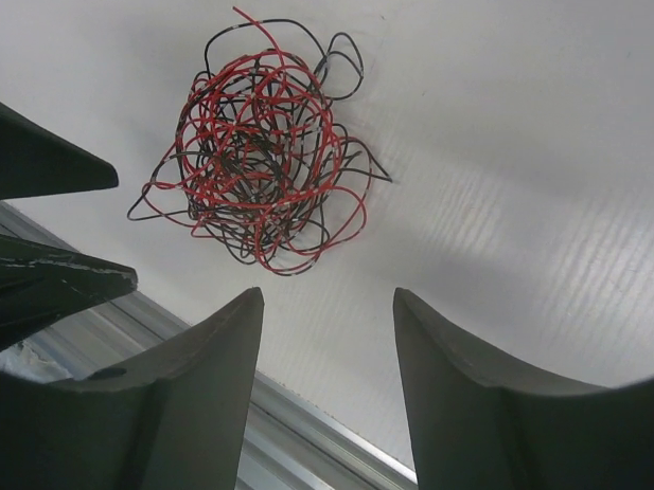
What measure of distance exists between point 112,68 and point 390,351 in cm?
30.0

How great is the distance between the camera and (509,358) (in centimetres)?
8.5

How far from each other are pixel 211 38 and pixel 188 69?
0.090ft

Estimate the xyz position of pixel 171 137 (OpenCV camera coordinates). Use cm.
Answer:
(-11.4, -7.9, 30.1)

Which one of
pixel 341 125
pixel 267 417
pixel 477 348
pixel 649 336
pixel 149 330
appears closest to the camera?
pixel 477 348

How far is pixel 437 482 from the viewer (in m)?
0.090

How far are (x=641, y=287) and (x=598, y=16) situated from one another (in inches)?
5.10

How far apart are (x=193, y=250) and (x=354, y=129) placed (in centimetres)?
14.4

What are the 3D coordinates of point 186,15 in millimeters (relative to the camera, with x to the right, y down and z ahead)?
(-100, -163, 292)

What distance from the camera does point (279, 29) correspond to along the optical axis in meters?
0.263

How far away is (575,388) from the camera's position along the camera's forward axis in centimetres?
6.3

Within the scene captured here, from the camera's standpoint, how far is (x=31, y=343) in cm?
38.0

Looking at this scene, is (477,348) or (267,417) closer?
(477,348)

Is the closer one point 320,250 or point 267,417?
point 320,250

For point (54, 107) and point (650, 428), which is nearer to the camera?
point (650, 428)

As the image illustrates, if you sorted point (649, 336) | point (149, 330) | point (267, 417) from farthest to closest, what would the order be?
1. point (149, 330)
2. point (267, 417)
3. point (649, 336)

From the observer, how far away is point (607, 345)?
197 millimetres

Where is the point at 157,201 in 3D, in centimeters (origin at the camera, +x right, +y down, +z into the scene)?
(-12.8, -3.3, 30.9)

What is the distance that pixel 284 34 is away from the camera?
0.261 metres

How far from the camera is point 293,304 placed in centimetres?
26.5

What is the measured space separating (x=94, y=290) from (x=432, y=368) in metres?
0.139

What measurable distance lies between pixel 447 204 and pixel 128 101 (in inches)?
10.01

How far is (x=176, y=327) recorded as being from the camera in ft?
1.009
